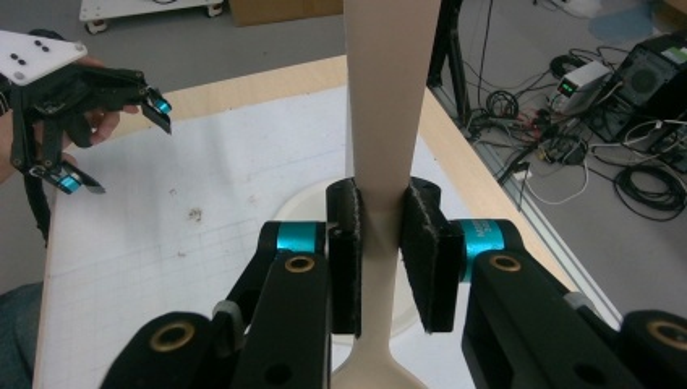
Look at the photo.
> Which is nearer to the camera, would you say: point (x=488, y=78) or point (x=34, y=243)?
point (x=34, y=243)
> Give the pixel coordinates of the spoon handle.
(x=381, y=122)
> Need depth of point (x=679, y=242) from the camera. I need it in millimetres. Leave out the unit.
1192
